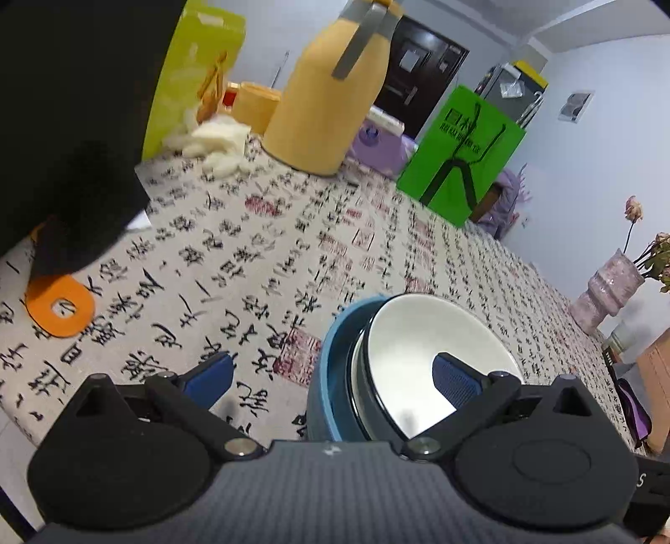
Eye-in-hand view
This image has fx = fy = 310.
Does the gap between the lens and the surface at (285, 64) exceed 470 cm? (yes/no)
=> no
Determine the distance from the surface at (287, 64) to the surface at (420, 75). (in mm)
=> 2569 mm
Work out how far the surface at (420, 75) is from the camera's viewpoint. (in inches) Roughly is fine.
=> 151 in
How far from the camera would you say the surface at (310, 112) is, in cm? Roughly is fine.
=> 42 cm
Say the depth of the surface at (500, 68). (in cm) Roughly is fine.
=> 224 cm
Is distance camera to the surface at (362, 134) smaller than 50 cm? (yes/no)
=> no
